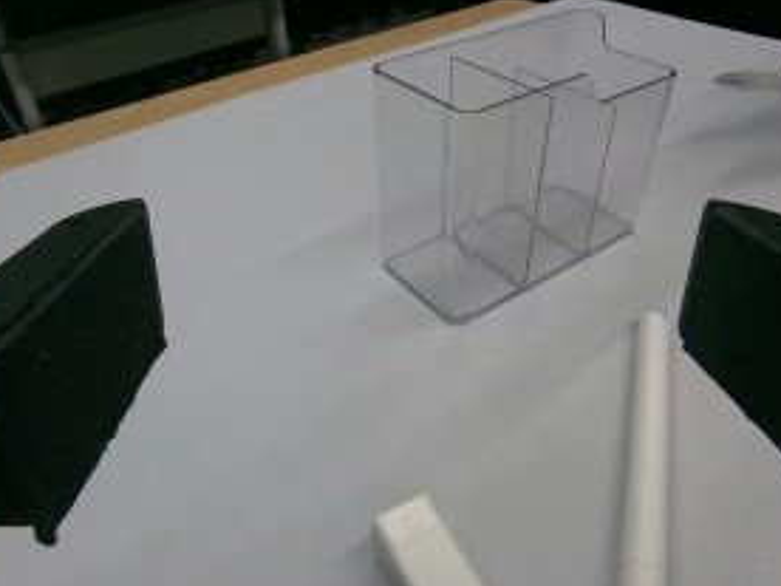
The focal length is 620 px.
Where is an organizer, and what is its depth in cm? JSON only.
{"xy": [519, 108], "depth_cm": 22.4}
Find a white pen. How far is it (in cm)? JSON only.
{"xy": [756, 80], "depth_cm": 36.4}
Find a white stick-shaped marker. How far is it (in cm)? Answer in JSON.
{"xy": [643, 522], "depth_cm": 18.8}
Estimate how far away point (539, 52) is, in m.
0.299
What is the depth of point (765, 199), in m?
0.346
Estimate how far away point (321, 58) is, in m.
0.602
